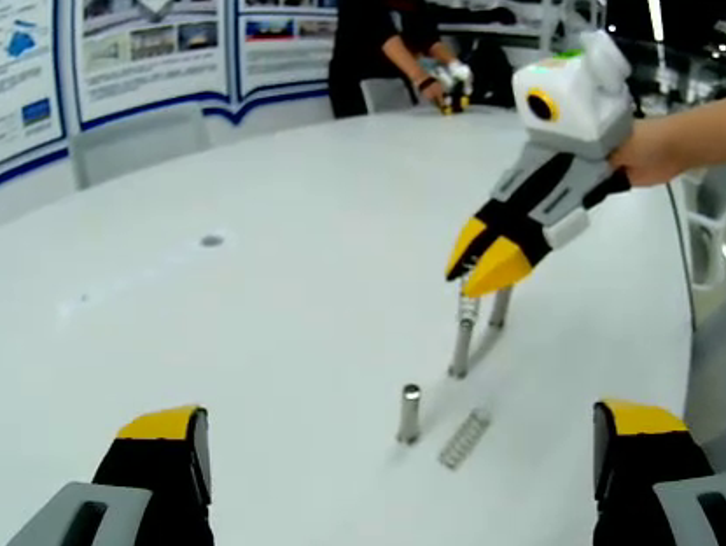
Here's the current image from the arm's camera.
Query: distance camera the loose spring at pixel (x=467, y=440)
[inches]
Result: Approximately 9.7 inches.
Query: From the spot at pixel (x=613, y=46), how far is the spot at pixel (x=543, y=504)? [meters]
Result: It's about 0.306 meters.
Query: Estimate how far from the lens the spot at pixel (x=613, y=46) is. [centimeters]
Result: The spot at pixel (x=613, y=46) sits about 16.0 centimeters away.
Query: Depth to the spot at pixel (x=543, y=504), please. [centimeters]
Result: The depth is 19.5 centimeters.
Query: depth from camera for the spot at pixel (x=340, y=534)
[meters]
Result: 0.194 meters or so.
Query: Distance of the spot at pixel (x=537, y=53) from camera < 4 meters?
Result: yes
